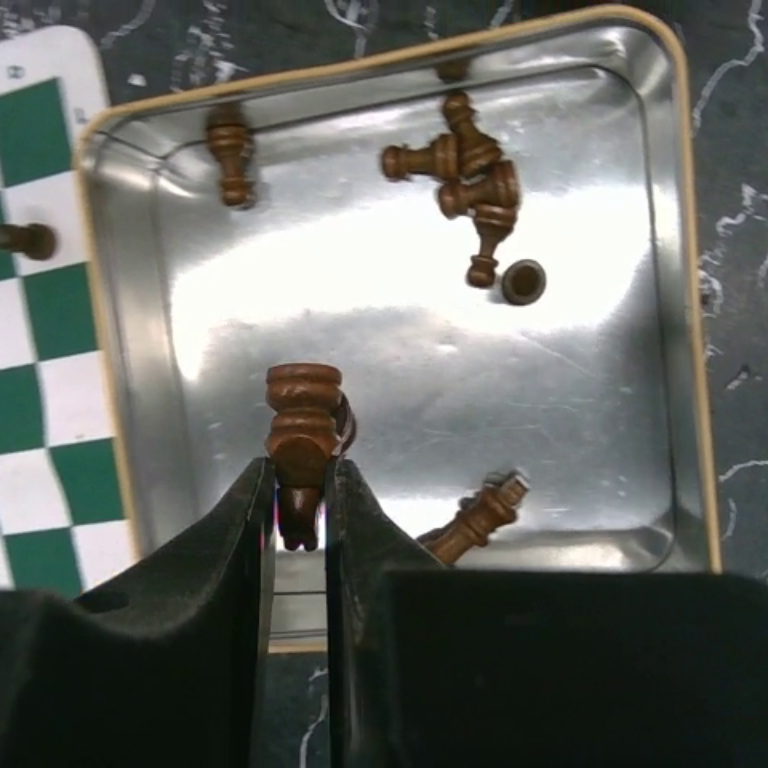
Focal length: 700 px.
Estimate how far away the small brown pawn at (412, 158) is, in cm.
24.3
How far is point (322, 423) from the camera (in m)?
0.145
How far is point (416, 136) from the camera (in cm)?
24.8
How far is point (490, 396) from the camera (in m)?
0.254
